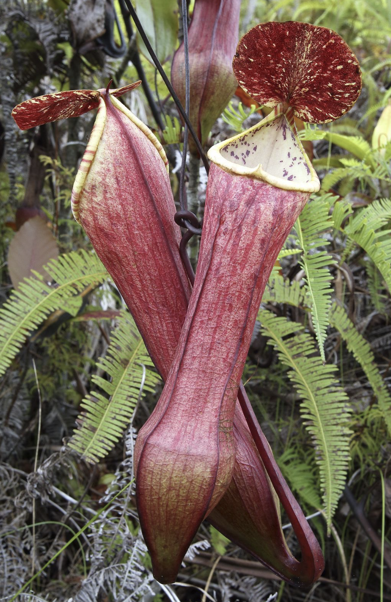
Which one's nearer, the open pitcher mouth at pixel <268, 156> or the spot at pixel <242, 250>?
the spot at pixel <242, 250>
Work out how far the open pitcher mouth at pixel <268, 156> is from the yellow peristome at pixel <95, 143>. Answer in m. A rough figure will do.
0.08 m
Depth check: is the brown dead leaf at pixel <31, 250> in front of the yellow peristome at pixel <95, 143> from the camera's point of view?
no
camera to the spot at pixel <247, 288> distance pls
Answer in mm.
271 mm
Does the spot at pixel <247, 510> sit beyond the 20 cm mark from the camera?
yes
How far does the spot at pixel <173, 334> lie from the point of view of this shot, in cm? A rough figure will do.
29 cm
